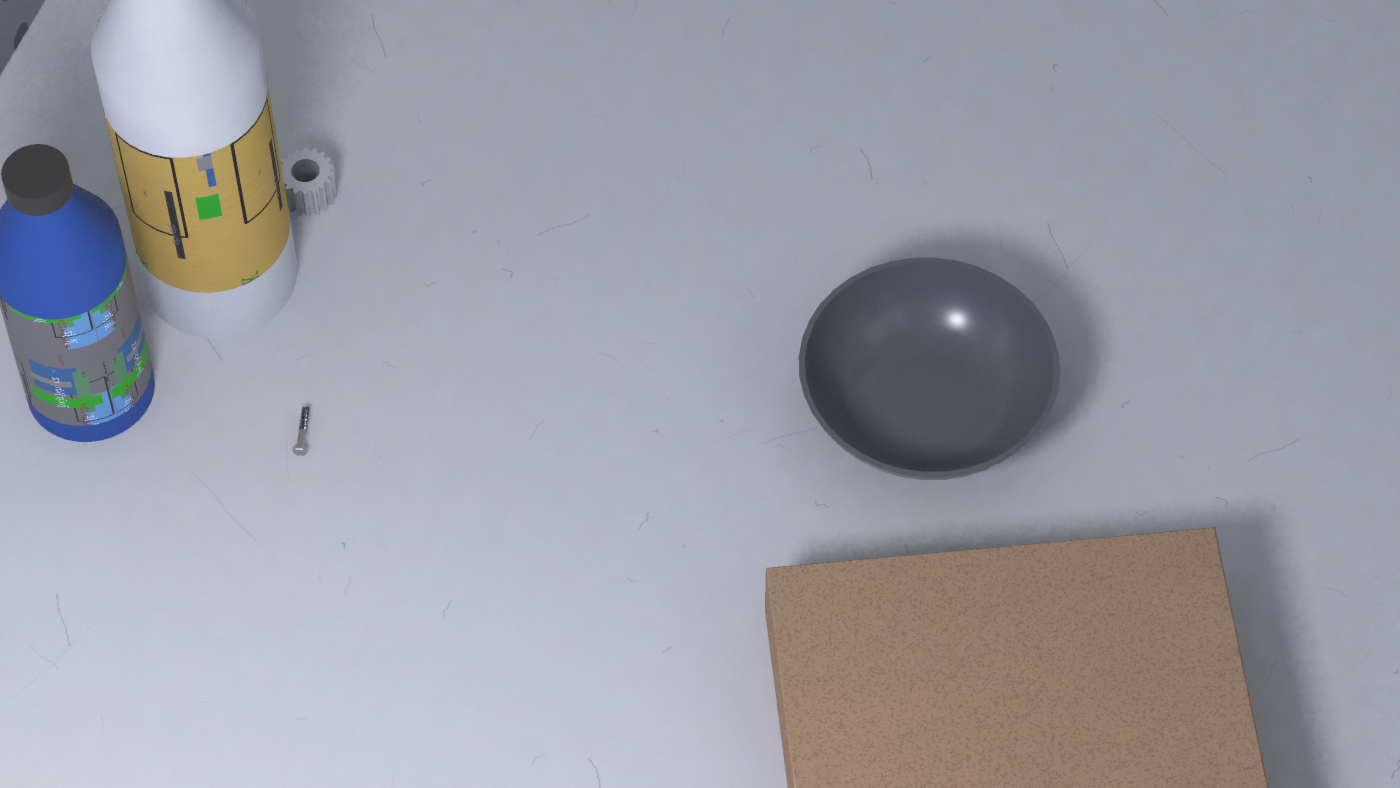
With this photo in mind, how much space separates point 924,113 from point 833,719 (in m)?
0.372

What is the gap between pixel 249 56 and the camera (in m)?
1.686

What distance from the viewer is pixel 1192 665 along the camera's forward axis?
1689 mm

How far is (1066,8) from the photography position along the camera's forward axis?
76.41 inches

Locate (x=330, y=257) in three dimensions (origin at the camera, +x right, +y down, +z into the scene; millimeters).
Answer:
(-183, -67, 1858)

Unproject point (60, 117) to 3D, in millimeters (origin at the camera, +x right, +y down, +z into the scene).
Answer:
(-324, -140, 1904)

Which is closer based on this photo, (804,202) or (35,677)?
(35,677)

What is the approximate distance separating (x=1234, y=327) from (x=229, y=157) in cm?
49.6

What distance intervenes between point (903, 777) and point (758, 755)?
0.268 feet

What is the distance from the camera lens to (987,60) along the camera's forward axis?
1923 mm

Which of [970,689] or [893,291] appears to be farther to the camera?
[893,291]

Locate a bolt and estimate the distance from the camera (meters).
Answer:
(302, 432), 1.798 meters

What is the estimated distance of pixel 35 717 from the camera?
1.722 metres

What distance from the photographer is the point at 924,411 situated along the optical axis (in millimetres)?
1805

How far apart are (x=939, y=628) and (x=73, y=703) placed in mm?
399

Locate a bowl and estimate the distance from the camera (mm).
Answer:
(929, 368), 1818 mm

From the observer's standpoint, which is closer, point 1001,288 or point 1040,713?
point 1040,713

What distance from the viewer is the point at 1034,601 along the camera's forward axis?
1707 mm

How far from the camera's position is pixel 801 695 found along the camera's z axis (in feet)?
5.516
